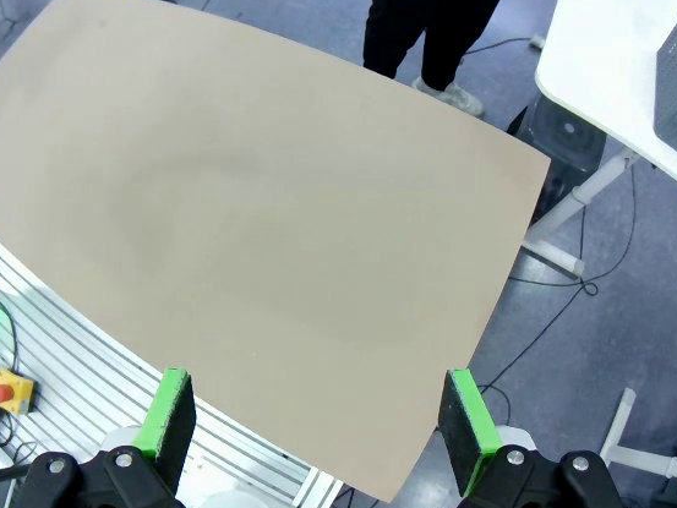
| distance camera to the spot at (12, 28) | 198.9 cm |
| the spot at (399, 381) depth value | 59.9 cm |
| camera-nearest of the spot at (146, 318) and the spot at (238, 98) | the spot at (146, 318) |
| 3D distance between the spot at (445, 211) and the spot at (268, 425) | 40.7 cm |
| the spot at (445, 211) depth (from camera) | 66.2 cm |
| the spot at (168, 299) depth from viewpoint | 62.9 cm |
| the spot at (268, 425) z-depth | 58.4 cm |
